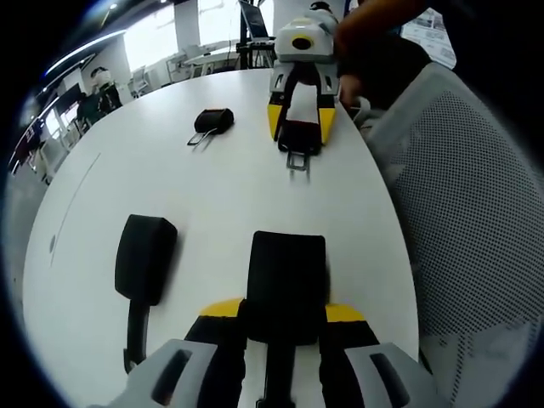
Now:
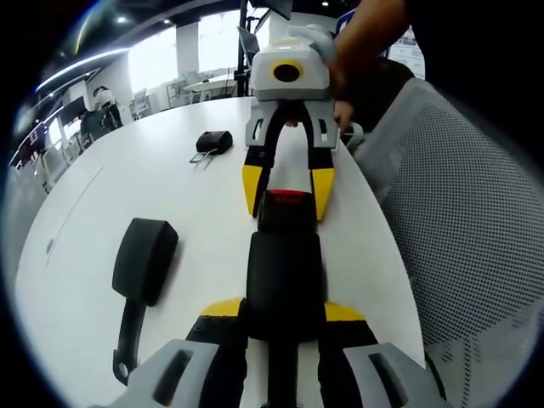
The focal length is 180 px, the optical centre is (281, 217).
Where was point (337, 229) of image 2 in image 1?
[345, 221]
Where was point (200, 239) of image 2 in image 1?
[200, 231]
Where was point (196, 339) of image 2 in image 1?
on the gripper
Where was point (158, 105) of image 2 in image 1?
[158, 81]
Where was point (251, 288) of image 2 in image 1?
[251, 289]
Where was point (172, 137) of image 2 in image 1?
[170, 116]
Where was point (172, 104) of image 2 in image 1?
[172, 78]
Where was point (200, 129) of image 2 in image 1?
[201, 105]
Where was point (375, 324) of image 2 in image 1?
[375, 324]
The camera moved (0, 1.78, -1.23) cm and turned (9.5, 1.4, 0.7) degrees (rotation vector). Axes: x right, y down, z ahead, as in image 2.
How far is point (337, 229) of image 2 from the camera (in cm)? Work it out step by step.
In image 1: (345, 221)
Lens distortion: small
Without the rotation = (345, 221) rotated by (-9.5, -1.4, -0.7) degrees = (341, 250)
Disparity in y = 250 - 229 = 21 px
Pixels from centre = 250 - 217 = 33 px
Depth = (focal length * move down - pixels from centre * move ahead) / disparity = (180 * 1.78 - 33 * (-1.23)) / 21 = (320.4 - (-40.59)) / 21 = 360.99 / 21 = 17.2 cm
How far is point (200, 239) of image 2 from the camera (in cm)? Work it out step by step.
In image 1: (200, 231)
Lens distortion: too large to triangulate
Estimated depth ~ 15.6 cm
